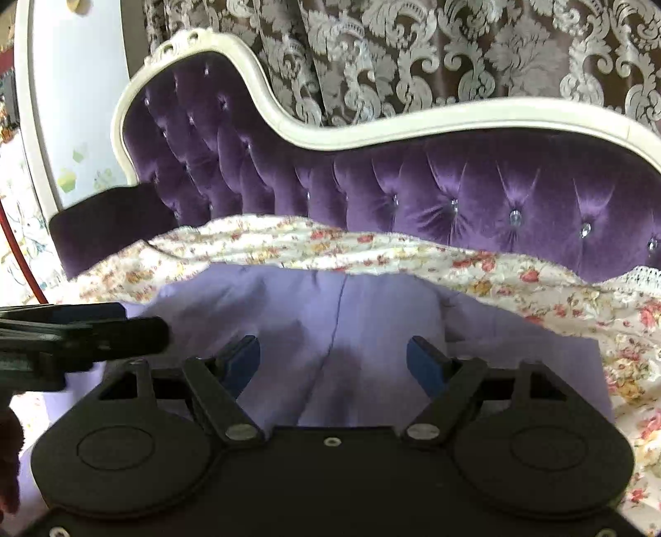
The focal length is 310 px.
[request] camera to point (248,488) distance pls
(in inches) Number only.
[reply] 1.6
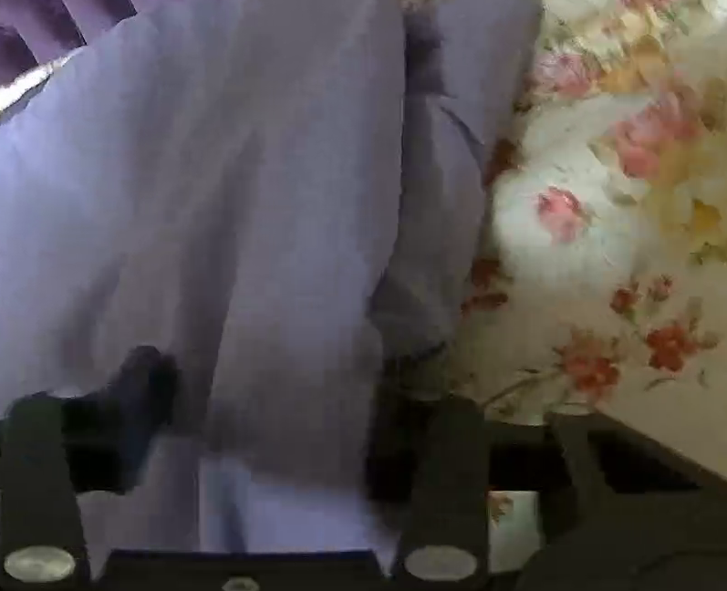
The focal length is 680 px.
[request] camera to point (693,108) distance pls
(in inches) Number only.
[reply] 5.3
